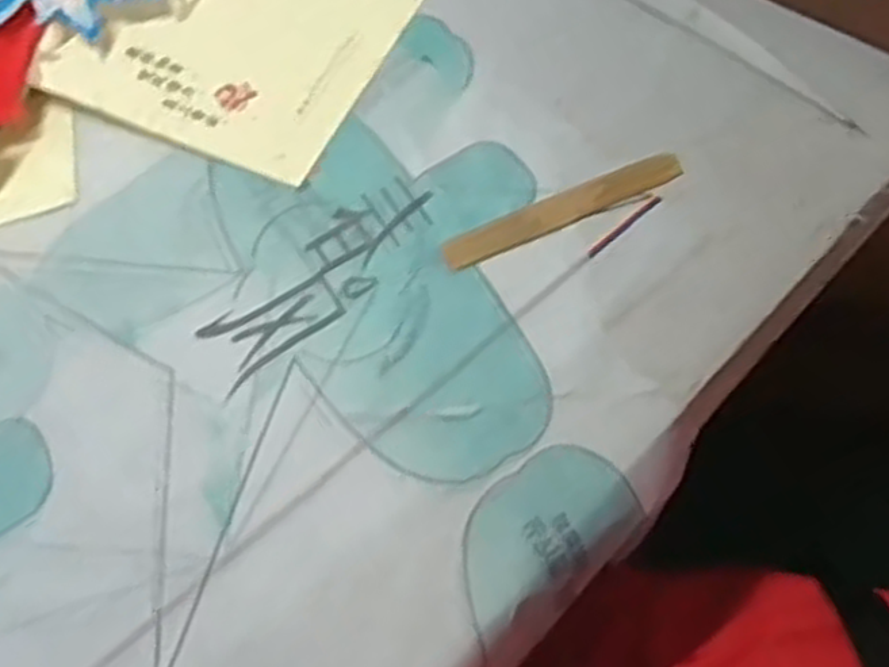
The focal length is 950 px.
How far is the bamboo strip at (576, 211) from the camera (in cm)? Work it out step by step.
Endpoints: (444, 260), (679, 160)
Actual size ≈ 14.6 cm
Apparent size = √((679 − 444)² + (260 − 160)²) = 255 px
Distance = focal length × actual size / apparent size = 950 × 14.6 / 255 = 54.4 cm
